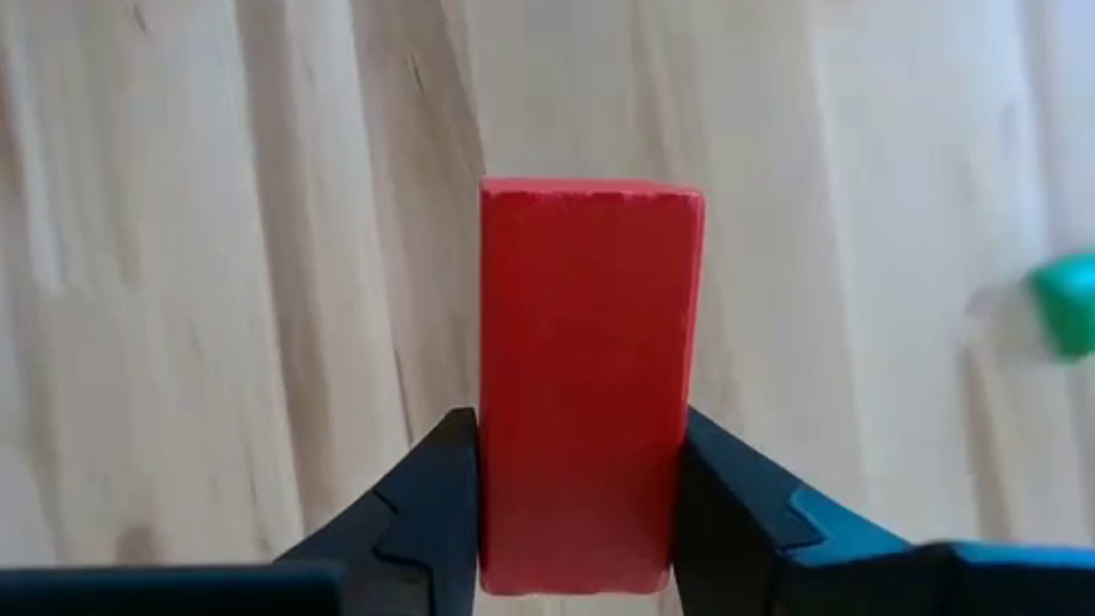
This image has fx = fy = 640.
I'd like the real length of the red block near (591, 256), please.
Roughly 60 mm at its longest.
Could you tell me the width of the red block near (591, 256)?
I'd put it at 28 mm.
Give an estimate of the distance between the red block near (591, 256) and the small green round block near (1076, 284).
I'd say 259 mm.
